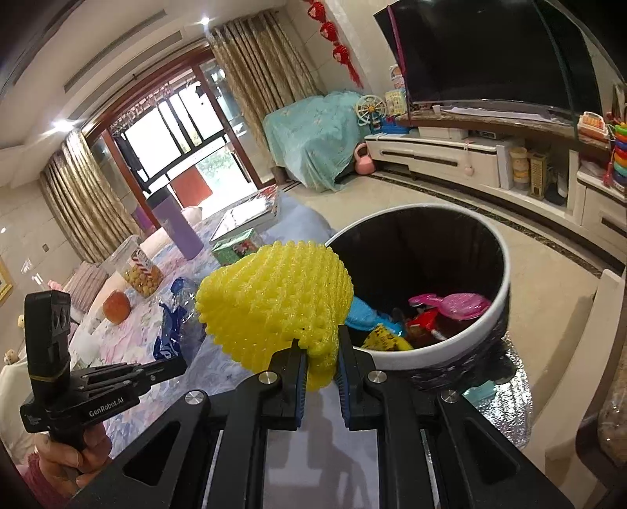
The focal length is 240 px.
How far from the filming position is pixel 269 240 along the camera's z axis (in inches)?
15.00

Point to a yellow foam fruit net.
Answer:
(274, 302)

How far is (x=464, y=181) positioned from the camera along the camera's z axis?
95.5 centimetres

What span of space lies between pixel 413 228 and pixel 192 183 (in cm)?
369.2

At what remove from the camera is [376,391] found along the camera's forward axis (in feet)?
0.230

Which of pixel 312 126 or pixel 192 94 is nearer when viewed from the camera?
pixel 312 126

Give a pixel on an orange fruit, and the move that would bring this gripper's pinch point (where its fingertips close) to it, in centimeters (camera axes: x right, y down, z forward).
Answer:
(116, 307), offset (-49.0, 5.9, 29.7)

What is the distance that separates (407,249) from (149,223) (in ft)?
9.061

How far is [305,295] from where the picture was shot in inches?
4.53

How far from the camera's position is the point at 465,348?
11.9 cm

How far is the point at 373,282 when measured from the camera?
27.6 cm

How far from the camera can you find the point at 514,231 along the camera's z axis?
713mm

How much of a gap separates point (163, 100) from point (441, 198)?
11.410 ft

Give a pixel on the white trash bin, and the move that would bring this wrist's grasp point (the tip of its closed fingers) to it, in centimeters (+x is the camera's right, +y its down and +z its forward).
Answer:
(498,313), offset (11.0, -0.8, -1.1)

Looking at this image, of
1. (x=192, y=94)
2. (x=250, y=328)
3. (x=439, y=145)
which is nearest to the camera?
(x=250, y=328)

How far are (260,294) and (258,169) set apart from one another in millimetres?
2624

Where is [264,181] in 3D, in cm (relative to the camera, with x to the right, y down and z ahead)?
(-60.0, -95.7, 248.6)

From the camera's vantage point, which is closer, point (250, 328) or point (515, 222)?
point (250, 328)

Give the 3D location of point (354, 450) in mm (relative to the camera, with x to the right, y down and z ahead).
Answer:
(24, 123, 128)

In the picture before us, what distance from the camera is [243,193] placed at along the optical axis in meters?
2.777
